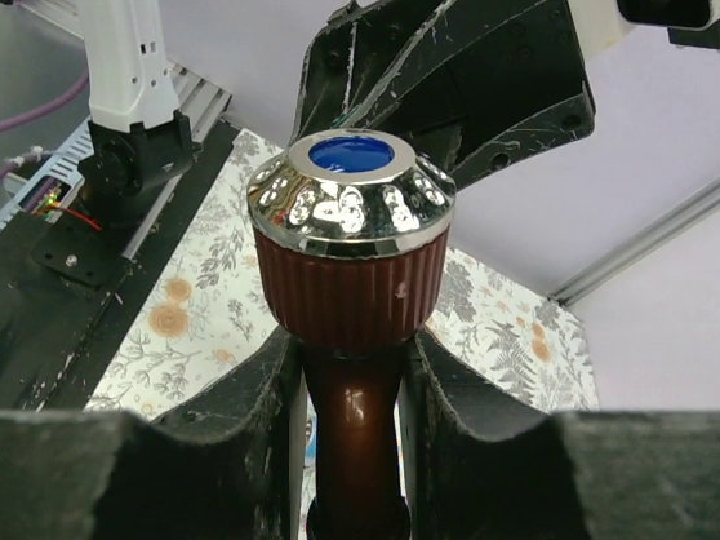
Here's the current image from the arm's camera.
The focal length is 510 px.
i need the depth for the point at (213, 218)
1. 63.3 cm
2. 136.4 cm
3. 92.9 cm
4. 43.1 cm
1

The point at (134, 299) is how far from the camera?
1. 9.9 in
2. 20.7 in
2

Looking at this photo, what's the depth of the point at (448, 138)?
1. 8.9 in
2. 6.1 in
1

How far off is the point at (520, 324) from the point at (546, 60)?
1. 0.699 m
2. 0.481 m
1

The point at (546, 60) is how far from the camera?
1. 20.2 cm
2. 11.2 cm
1

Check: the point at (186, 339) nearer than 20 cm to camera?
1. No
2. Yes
1

